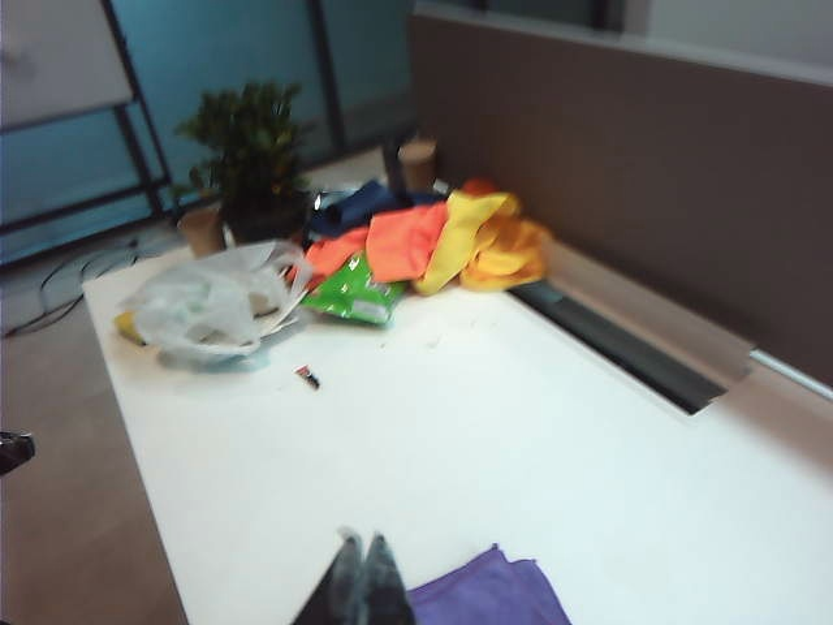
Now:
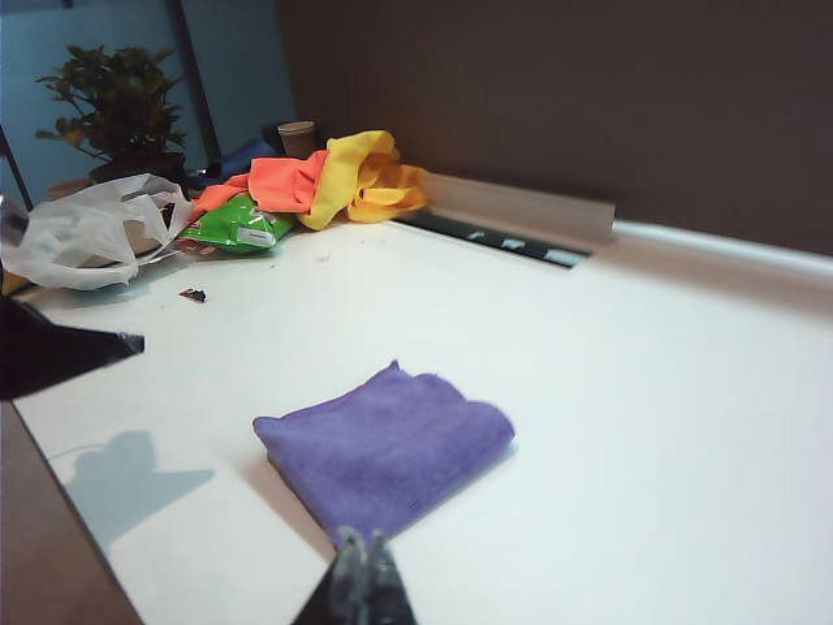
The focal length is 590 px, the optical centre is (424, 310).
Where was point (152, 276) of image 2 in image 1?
[272, 341]
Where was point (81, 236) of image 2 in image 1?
[211, 311]
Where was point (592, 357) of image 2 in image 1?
[704, 570]
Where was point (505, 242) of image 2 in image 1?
[624, 353]
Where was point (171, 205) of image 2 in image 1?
[293, 268]
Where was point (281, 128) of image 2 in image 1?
[402, 152]
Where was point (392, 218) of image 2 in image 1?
[506, 288]
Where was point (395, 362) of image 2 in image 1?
[495, 546]
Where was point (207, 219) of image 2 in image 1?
[325, 287]
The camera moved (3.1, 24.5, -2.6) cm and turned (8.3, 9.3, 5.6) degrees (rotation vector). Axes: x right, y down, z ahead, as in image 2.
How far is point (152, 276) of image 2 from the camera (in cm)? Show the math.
In image 1: (272, 341)
Lens distortion: small
With the camera's turn undone = (272, 341) rotated by (-8.3, -9.3, -5.6) degrees = (168, 453)
Parallax in y = 453 - 276 = 177 px
Pixels from centre = 453 - 310 = 143 px
Depth = (focal length * move down - pixels from centre * move ahead) / parallax = (590 * 24.5 - 143 * (-2.6)) / 177 = (14455 - (-371.8)) / 177 = 14826.8 / 177 = 83.8 cm
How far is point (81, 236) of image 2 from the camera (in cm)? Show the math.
In image 1: (211, 311)
Lens distortion: small
With the camera's turn undone = (211, 311) rotated by (-8.3, -9.3, -5.6) degrees = (97, 428)
Parallax in y = 428 - 236 = 192 px
Pixels from centre = 428 - 310 = 118 px
Depth = (focal length * move down - pixels from centre * move ahead) / parallax = (590 * 24.5 - 118 * (-2.6)) / 192 = (14455 - (-306.8)) / 192 = 14761.8 / 192 = 76.9 cm
